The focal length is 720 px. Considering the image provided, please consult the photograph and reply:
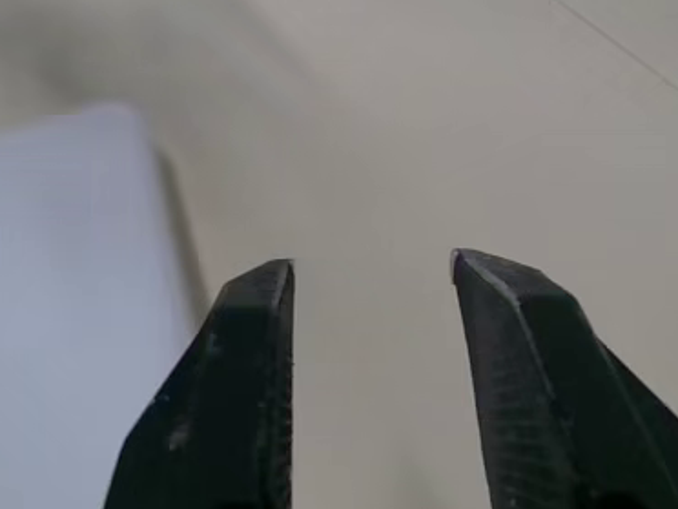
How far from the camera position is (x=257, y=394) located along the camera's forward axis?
0.07m

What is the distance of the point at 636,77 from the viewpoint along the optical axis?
29.7 cm

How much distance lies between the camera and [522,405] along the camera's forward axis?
0.241ft

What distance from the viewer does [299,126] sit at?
288mm

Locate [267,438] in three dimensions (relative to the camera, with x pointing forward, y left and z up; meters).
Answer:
(0.065, 0.006, -0.016)

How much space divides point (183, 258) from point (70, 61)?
0.16 meters

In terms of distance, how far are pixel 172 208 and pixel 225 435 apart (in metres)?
0.20

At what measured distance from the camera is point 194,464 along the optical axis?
0.06 m

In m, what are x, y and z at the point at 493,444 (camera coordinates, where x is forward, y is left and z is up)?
(0.084, -0.017, -0.022)

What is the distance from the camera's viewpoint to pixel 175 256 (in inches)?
9.56

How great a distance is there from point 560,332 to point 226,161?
21.7 cm

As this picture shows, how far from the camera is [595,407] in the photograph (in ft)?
0.22

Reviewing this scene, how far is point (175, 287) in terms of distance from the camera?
234 mm

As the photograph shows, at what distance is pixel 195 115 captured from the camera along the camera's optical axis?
29.8 cm

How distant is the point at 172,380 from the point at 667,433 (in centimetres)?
4.6

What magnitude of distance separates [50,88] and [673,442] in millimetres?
321

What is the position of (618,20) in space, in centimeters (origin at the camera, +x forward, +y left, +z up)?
(32.5, -12.8, 10.7)
